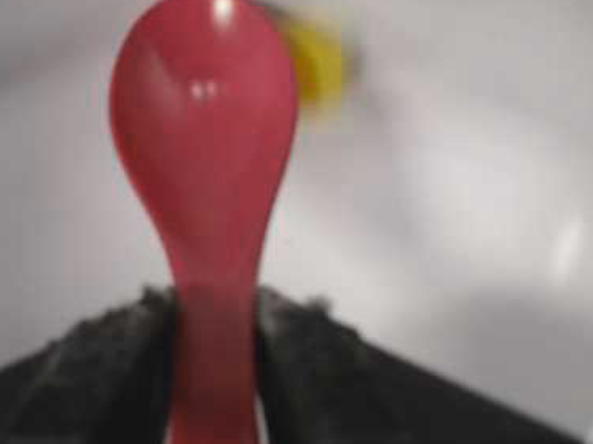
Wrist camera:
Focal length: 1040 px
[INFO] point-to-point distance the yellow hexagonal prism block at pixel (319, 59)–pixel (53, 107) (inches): 2.3
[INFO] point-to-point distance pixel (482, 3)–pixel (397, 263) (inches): 2.3
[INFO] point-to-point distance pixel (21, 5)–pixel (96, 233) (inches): 2.1
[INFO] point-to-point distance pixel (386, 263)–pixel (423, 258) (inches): 0.3
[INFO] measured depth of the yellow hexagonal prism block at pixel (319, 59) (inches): 9.0
